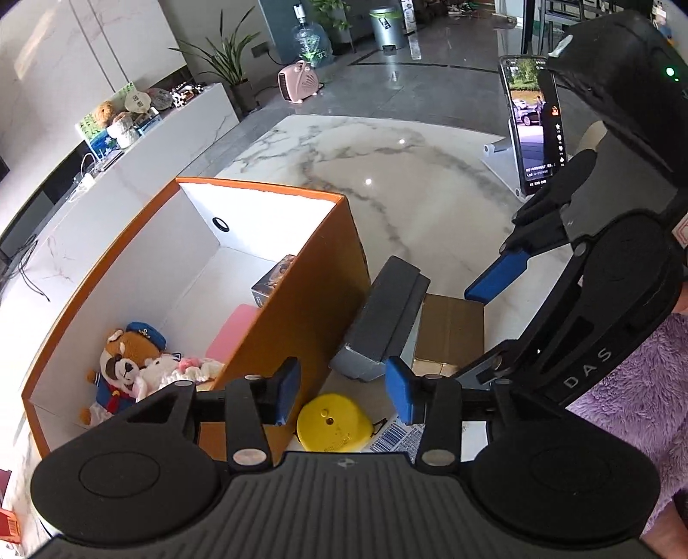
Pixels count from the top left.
Pick the nearer of pixel (529, 270) and pixel (157, 407).
Answer: Pixel (157, 407).
Ranking pixel (447, 160) and pixel (350, 49) by distance from the camera, which comes out farther?
Answer: Pixel (350, 49).
I need to know which of pixel (284, 144) and pixel (129, 184) is farther from the camera.
Answer: Pixel (129, 184).
Estimate depth: pixel (442, 49).
Answer: 193.7 cm.
